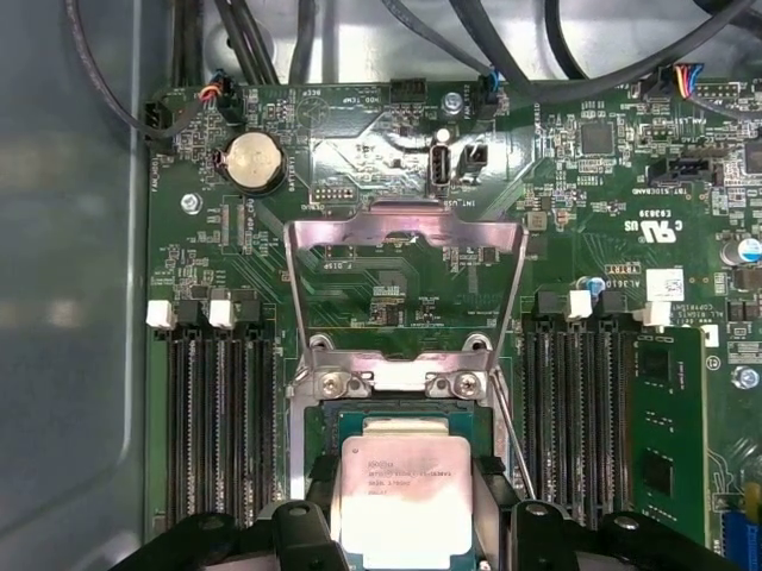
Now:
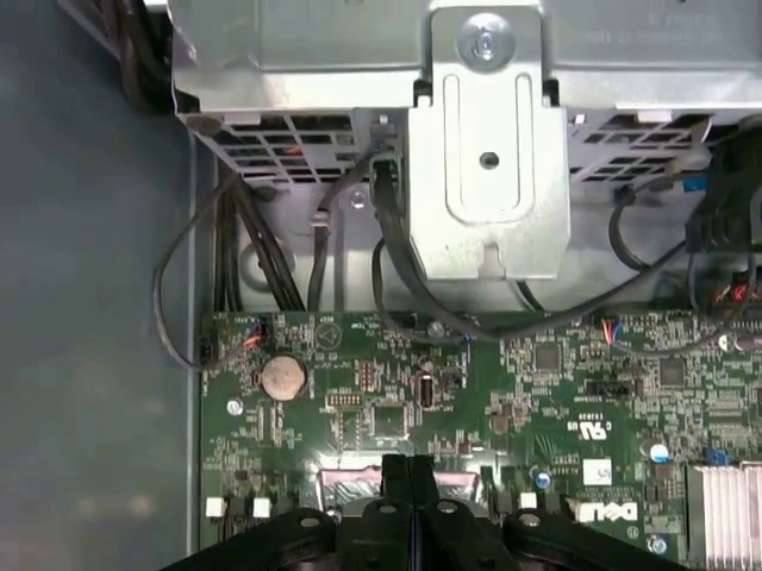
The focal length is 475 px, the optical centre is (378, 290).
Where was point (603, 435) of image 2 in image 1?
[671, 238]
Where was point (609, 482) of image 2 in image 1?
[680, 298]
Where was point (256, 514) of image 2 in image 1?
[213, 321]
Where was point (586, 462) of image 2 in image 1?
[650, 272]
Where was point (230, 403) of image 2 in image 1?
[185, 198]
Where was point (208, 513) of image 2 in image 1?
[151, 321]
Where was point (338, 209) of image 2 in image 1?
out of view
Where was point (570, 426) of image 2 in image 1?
[629, 225]
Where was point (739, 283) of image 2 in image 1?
out of view
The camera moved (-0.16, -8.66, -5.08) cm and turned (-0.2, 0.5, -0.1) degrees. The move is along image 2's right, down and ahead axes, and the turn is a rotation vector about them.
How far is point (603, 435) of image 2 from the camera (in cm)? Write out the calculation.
Same point in image 1: (671, 238)
Lens distortion: small
With the camera's turn undone = (671, 238) rotated by (0.2, -0.5, 0.1) degrees = (666, 237)
Disparity in y = 237 - 435 = -198 px
Pixels from centre = 237 - 290 = -53 px
Depth = (focal length * move down - pixels from centre * move ahead) / disparity = (475 * (-8.66) - (-53) * (-5.08)) / (-198) = (-4113.5 - 269.24) / (-198) = -4382.74 / (-198) = 22.1 cm
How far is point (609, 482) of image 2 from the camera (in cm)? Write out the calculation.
Same point in image 1: (680, 298)
Lens distortion: small
With the camera's turn undone = (680, 298) rotated by (0.2, -0.5, 0.1) degrees = (674, 297)
Disparity in y = 297 - 482 = -185 px
Pixels from centre = 297 - 290 = 7 px
Depth = (focal length * move down - pixels from centre * move ahead) / disparity = (475 * (-8.66) - 7 * (-5.08)) / (-185) = (-4113.5 - (-35.56)) / (-185) = -4077.94 / (-185) = 22.0 cm
